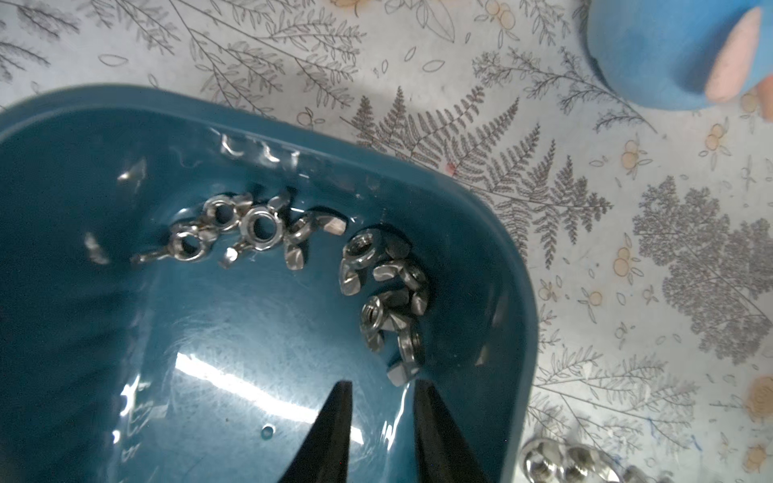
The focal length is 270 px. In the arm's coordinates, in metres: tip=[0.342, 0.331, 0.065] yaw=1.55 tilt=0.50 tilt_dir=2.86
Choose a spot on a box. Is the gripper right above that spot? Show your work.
Box: pixel (516, 267)
Going straight down, the gripper lands at: (372, 351)
Offset right in the image ≈ 0.037 m
Offset up in the image ≈ 0.044 m
Image right, in the arm's axes = (cos(yaw), sin(yaw)) = (cos(1.55), sin(1.55)) = (0.021, 1.000)
Image up, in the arm's axes = (-sin(yaw), cos(yaw)) = (-1.000, 0.021)
Move = offset right × image right + offset up × image up = 0.037 × (0.021, 1.000) + 0.044 × (-1.000, 0.021) = (-0.043, 0.038) m
Goal = tip + move = (0.342, 0.331) + (-0.043, 0.038) = (0.299, 0.369) m
Length of the move = √((-0.043)² + 0.038²) = 0.057 m
Lined up (within 0.02 m)? 0.057 ≥ 0.02, so no
